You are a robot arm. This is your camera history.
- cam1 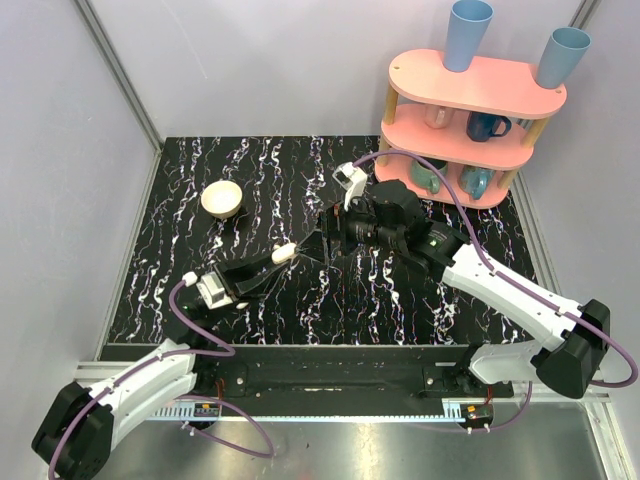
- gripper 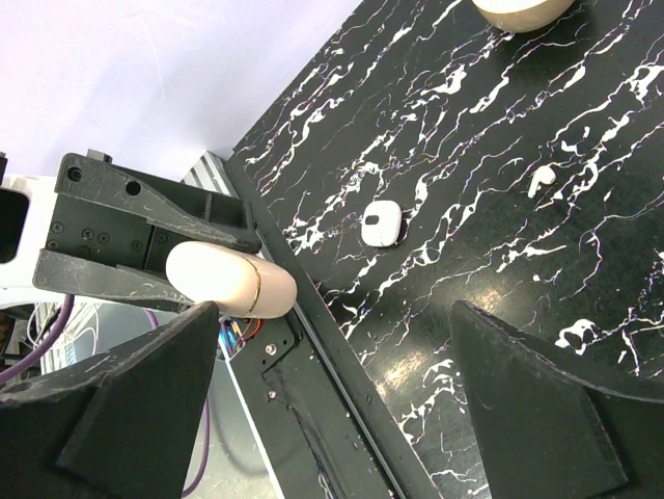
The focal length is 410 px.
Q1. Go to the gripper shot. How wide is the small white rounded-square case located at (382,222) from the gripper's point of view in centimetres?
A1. 4.6 cm

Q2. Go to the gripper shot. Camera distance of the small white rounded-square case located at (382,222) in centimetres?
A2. 45.7 cm

